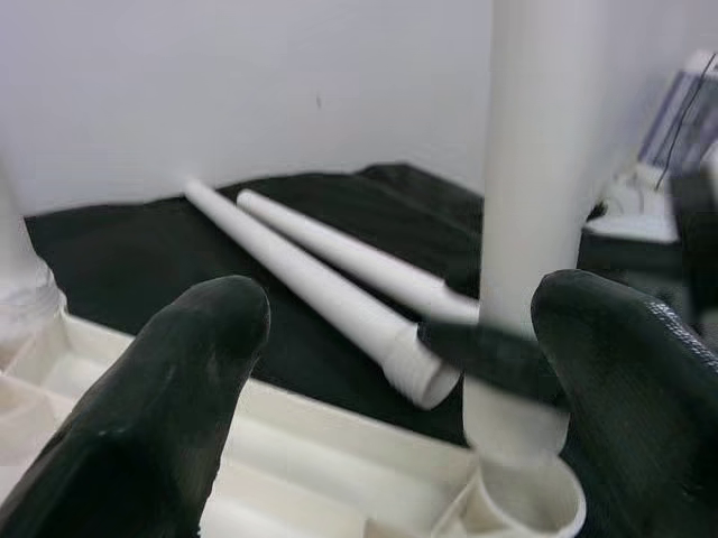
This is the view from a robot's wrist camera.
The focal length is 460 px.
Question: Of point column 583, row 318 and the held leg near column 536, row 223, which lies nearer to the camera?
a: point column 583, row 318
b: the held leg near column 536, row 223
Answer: a

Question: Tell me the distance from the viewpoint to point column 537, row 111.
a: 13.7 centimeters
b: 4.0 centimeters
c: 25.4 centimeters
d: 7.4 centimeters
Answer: a

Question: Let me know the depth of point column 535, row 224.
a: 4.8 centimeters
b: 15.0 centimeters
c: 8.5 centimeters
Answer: b

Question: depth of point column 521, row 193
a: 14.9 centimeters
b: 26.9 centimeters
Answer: a

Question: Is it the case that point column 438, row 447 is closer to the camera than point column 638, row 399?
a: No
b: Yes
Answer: a

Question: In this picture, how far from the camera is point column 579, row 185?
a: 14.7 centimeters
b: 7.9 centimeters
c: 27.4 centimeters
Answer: a

